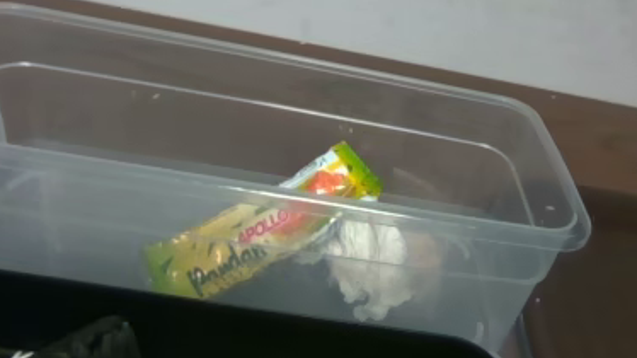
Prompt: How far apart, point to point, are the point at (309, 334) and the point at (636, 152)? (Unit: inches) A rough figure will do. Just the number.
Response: 16

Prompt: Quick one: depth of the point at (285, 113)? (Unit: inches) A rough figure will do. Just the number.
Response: 13

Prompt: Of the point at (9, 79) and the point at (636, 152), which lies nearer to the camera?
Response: point at (9, 79)

